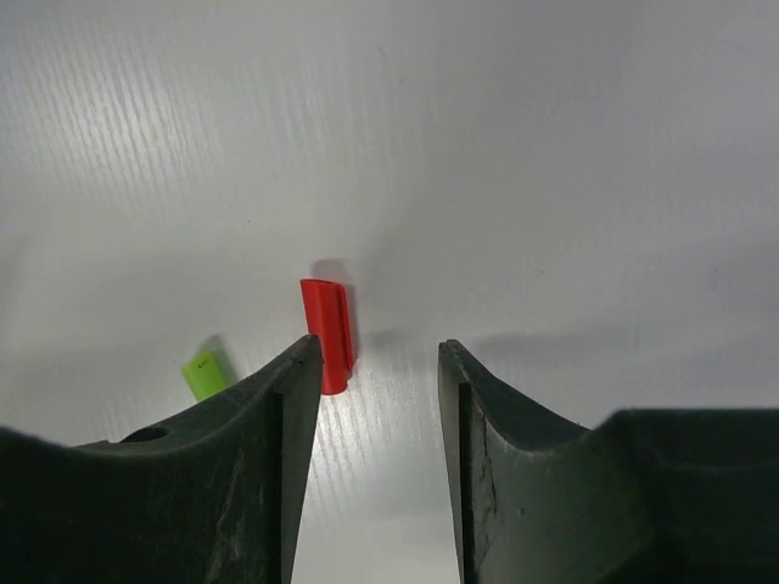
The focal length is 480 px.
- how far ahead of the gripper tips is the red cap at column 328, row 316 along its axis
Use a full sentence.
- In the pointing direction, the distance still to close between the jaws and the red cap at column 328, row 316 is 15 millimetres.
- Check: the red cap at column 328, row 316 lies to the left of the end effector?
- Yes.
